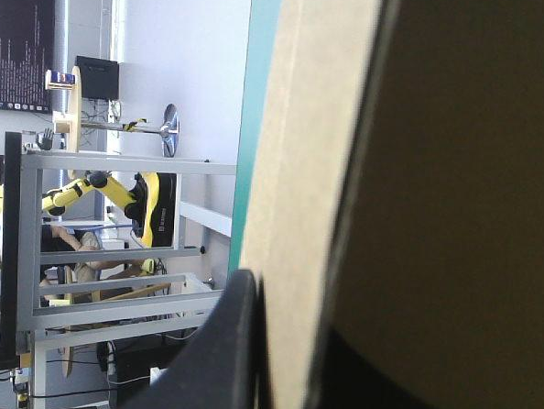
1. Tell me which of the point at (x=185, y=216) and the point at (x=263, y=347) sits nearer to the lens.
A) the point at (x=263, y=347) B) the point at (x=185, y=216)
A
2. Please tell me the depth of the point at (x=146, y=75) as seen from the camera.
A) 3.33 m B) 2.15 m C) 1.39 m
A
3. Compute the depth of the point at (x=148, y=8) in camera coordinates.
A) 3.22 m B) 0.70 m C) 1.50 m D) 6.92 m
A
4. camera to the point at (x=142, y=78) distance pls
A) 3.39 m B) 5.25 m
A
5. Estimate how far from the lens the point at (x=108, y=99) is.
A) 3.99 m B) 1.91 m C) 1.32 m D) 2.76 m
A
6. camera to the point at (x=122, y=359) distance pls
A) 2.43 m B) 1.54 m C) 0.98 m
A
